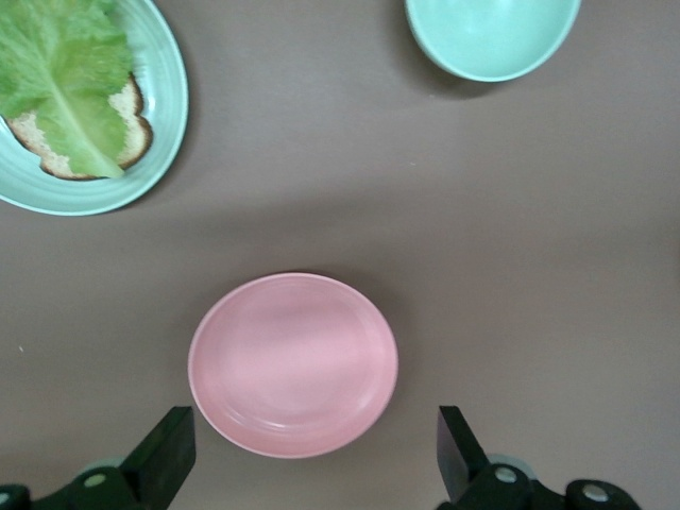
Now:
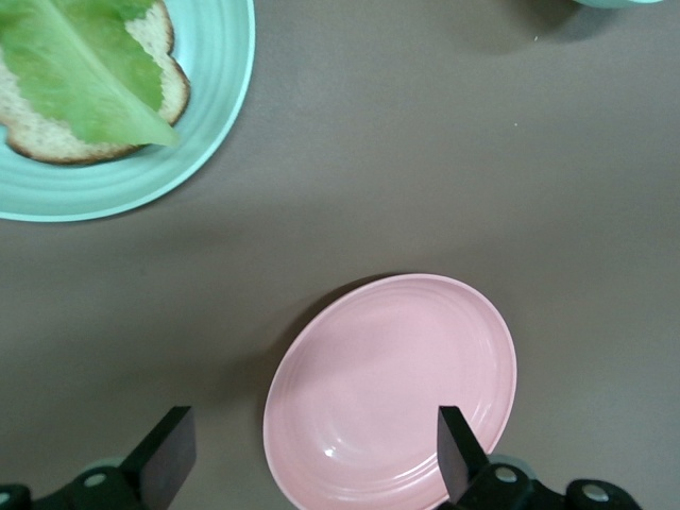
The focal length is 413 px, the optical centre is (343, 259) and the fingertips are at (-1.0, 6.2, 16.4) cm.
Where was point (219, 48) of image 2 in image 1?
[171, 107]
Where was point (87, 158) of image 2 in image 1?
[85, 177]
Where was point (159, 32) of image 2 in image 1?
[130, 101]
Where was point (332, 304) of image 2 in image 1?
[234, 290]
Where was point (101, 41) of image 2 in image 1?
[88, 112]
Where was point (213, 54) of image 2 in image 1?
[168, 112]
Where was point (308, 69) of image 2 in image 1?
[238, 120]
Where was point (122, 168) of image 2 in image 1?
[108, 183]
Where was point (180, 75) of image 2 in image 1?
[142, 128]
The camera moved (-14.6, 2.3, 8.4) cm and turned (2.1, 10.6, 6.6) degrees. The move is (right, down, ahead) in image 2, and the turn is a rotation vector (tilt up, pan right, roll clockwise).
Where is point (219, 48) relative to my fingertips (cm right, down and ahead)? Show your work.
Same point in image 1: (171, 107)
Lens distortion: small
With the camera's turn undone = (171, 107) rotated by (-2.1, -10.6, -6.6) degrees = (58, 136)
Disparity in x = 58 - 219 = -161 px
Pixels from centre = 58 - 343 = -285 px
Depth = (focal length * move right - pixels from centre * move ahead) / disparity = (413 * (-14.6) - (-285) * 8.4) / (-161) = (-6029.8 - (-2394)) / (-161) = -3635.8 / (-161) = 22.6 cm
Right of the camera ≈ -6.9 cm
Down from the camera ≈ -11.7 cm
Offset = (right, down, depth) - fingertips = (-6.9, -11.7, 22.6) - (-1.0, 6.2, 16.4) = (-5.9, -17.9, 6.2) cm
Would the fingertips close on that exact spot? no
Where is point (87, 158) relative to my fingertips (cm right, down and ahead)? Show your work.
Same point in image 1: (85, 177)
Lens distortion: small
With the camera's turn undone = (85, 177) rotated by (-2.1, -10.6, -6.6) degrees = (-43, 221)
Disparity in x = -43 - 87 = -130 px
Pixels from centre = -43 - 343 = -386 px
Depth = (focal length * move right - pixels from centre * move ahead) / disparity = (413 * (-14.6) - (-386) * 8.4) / (-130) = (-6029.8 - (-3242.4)) / (-130) = -2787.4 / (-130) = 21.4 cm
Right of the camera ≈ -13.4 cm
Down from the camera ≈ -5.3 cm
Offset = (right, down, depth) - fingertips = (-13.4, -5.3, 21.4) - (-1.0, 6.2, 16.4) = (-12.4, -11.5, 5.0) cm
Would the fingertips close on that exact spot? no
